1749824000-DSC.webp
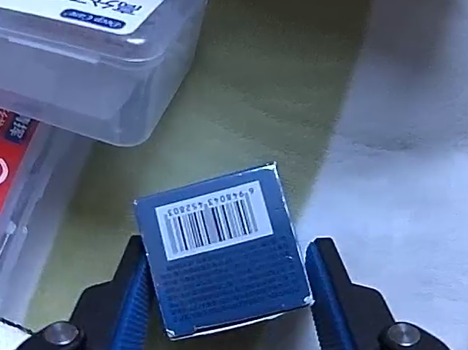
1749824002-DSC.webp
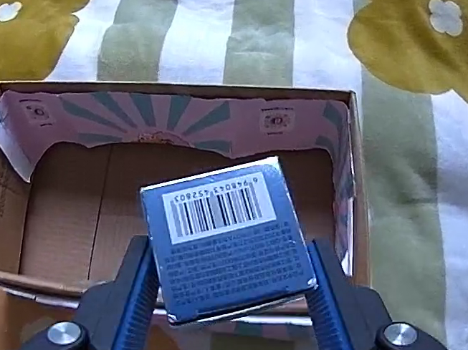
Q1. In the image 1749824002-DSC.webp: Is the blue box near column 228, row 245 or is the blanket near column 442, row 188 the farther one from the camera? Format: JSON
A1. {"result": "blanket"}

